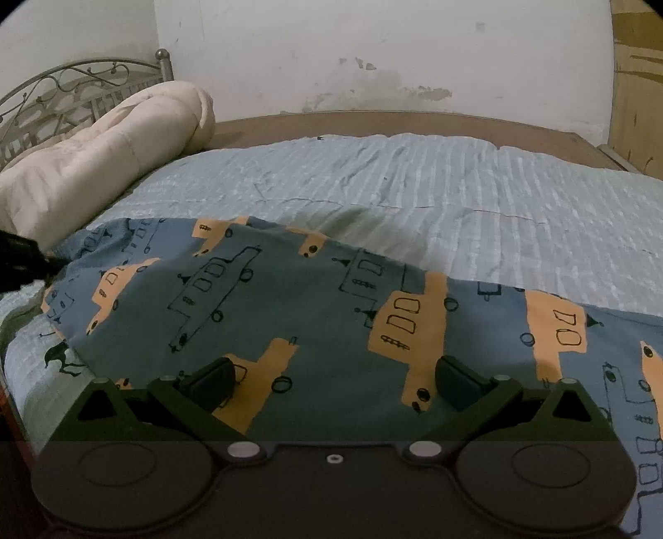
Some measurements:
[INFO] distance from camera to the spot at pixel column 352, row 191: 367 mm
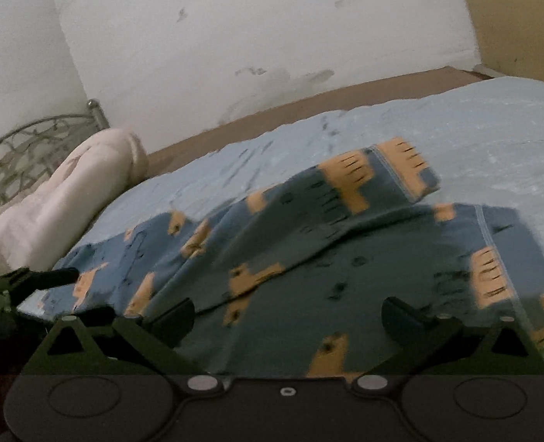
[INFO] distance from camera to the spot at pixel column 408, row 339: 99 mm
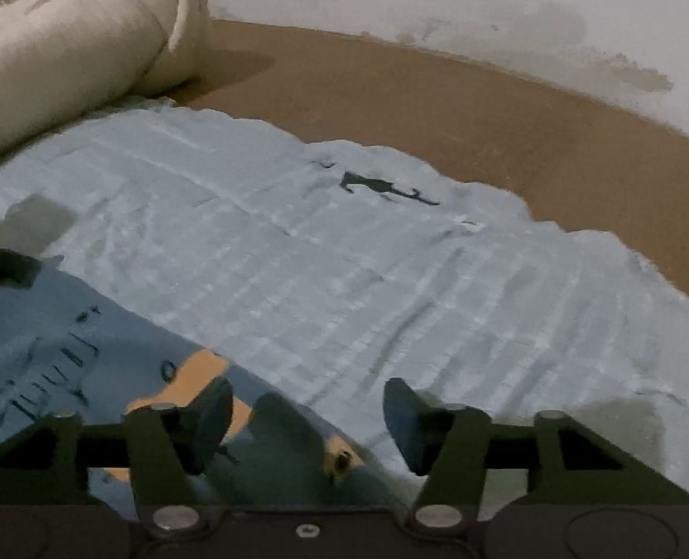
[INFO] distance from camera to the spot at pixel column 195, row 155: 378 mm
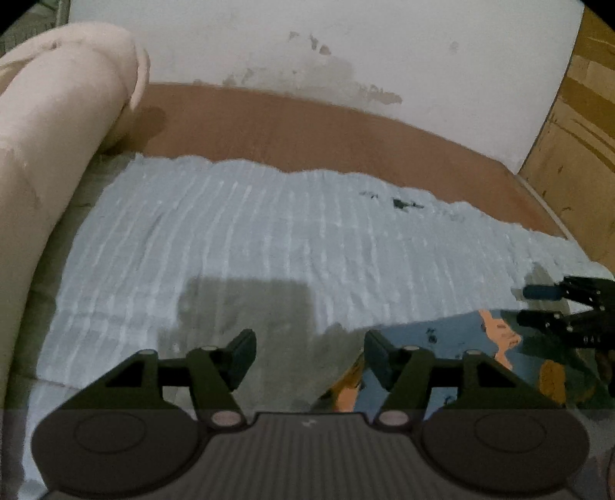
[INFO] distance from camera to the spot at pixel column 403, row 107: 1040 mm
